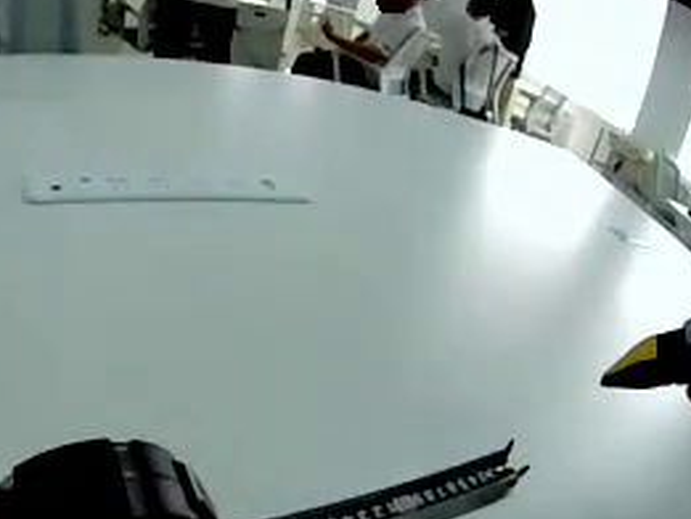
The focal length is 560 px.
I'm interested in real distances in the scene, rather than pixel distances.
- line length the spot at (x=395, y=451) to the spot at (x=438, y=284): 0.246 meters
- line length the spot at (x=51, y=284) to the spot at (x=496, y=94): 4.063 meters
- line length the spot at (x=326, y=120) to the spot at (x=554, y=446): 0.672 meters
- measured depth of the spot at (x=554, y=446): 0.416 meters
- the spot at (x=395, y=451) depth from viewpoint: 0.339 meters
- the spot at (x=51, y=284) z-depth: 0.347 meters
- the spot at (x=496, y=94) depth estimate: 3.964 meters
